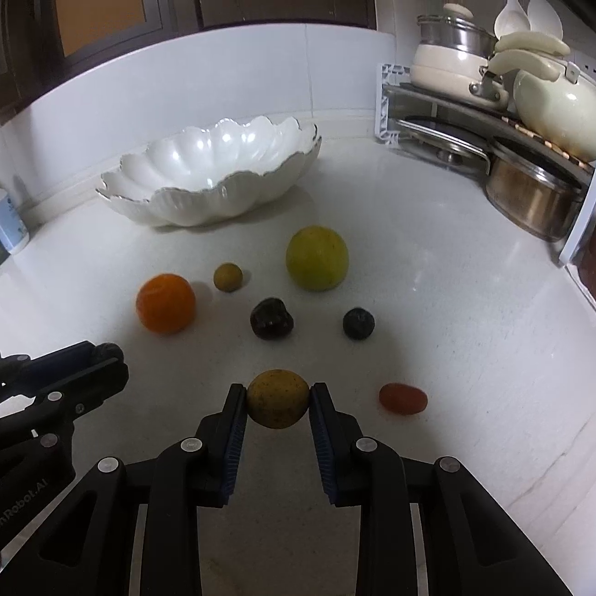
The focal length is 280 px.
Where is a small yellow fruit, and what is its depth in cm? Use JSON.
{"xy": [229, 276], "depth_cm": 21.4}
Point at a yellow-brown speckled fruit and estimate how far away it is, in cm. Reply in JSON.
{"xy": [277, 398], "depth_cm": 10.8}
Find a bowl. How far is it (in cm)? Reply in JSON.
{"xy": [195, 176], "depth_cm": 37.8}
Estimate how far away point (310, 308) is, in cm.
20.6
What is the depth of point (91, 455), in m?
0.142
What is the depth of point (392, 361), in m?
0.172
